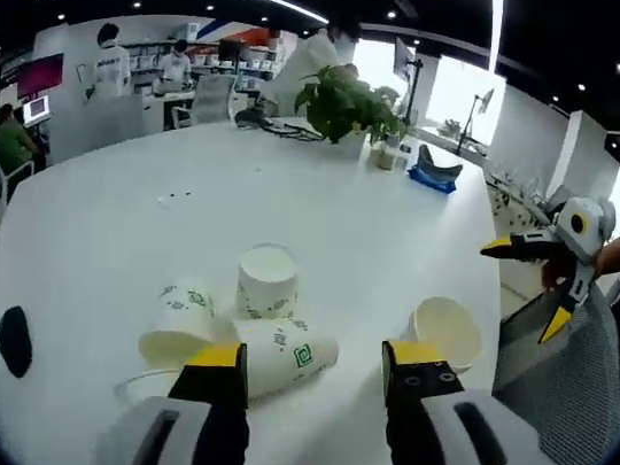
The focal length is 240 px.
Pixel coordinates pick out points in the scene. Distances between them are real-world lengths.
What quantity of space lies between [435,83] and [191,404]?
5979 mm

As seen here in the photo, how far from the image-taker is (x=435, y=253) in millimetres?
416

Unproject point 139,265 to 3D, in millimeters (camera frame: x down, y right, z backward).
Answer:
(46, -232, -270)

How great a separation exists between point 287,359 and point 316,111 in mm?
761

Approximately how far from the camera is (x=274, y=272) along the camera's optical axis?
0.200m

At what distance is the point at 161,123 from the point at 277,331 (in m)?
2.808

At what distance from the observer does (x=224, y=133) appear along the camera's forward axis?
864mm

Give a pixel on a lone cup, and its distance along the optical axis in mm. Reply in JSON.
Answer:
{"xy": [446, 328], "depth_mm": 179}

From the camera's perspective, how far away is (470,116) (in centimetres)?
224.4

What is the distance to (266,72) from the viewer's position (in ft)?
16.753

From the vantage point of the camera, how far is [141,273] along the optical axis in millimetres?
261

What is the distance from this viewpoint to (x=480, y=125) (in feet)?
12.605

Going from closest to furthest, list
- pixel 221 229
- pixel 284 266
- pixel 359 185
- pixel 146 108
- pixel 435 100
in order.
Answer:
pixel 284 266, pixel 221 229, pixel 359 185, pixel 146 108, pixel 435 100

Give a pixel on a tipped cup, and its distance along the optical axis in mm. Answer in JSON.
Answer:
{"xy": [286, 351], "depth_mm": 166}

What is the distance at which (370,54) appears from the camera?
14.864ft

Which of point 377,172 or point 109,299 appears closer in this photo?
point 109,299

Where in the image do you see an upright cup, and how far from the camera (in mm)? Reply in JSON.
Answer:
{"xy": [266, 280], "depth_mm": 191}

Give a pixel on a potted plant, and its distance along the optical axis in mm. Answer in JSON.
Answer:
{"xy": [342, 103], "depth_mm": 642}

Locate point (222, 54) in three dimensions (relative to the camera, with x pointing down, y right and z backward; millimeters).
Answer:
(-2794, -1395, -2890)

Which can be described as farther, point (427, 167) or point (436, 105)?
point (436, 105)

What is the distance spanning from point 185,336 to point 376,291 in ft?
0.805
